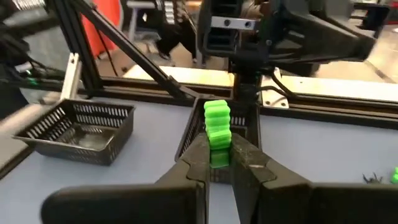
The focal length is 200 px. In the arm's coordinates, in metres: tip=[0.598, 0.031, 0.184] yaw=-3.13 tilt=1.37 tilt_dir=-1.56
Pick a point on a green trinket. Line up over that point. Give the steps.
Green trinket: pixel (217, 127)
Spot straight below the gripper: (218, 146)
Gap right in the picture ≈ -0.001 m
Gap up in the picture ≈ -0.002 m
Picture right, in the arm's axes = (cos(yaw), sin(yaw)) = (cos(-3.13), sin(-3.13)) = (-1.000, -0.012)
Picture up, in the arm's axes = (-sin(yaw), cos(yaw)) = (0.012, -1.000)
Move = gap right × picture right + gap up × picture up = -0.001 × (-1.000, -0.012) + (-0.002) × (0.012, -1.000) = (0.001, 0.002) m
New position = tip + move = (0.598, 0.031) + (0.001, 0.002) = (0.599, 0.033) m
Distance to move = √(0.001² + 0.002²) = 0.002 m
Lined up before the move (within 0.02 m)? 0.002 < 0.02, so yes
